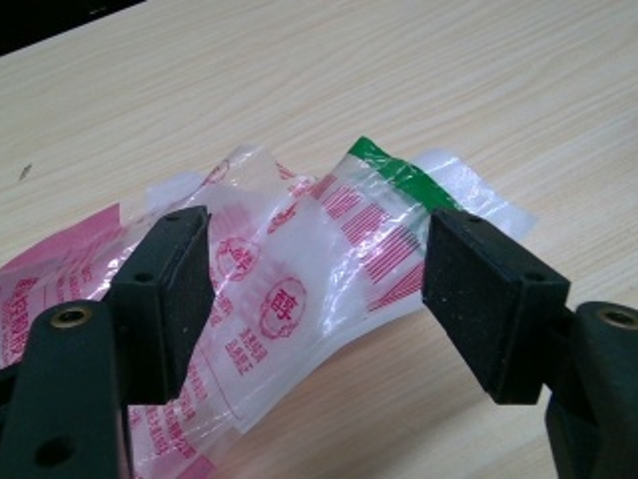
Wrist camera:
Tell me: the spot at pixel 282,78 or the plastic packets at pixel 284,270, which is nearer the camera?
plastic packets at pixel 284,270
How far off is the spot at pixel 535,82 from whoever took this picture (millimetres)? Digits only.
260
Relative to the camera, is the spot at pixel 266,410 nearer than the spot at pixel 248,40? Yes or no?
yes
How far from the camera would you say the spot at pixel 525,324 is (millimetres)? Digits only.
77
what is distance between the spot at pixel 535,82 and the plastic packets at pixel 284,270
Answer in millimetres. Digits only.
209
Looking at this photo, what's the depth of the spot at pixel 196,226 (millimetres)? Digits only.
95
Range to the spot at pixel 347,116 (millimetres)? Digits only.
264
